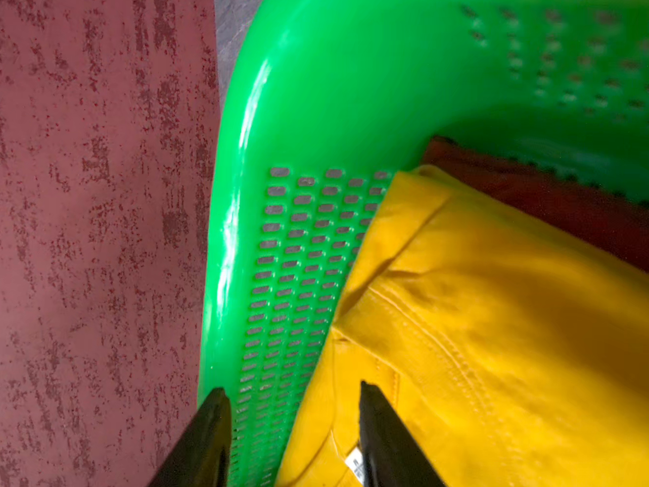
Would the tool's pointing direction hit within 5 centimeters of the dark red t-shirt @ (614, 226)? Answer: No.
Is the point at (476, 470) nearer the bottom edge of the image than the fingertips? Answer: Yes.
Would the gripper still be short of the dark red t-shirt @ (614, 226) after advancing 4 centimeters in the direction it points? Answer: No.
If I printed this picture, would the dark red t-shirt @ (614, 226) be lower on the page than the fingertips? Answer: No.
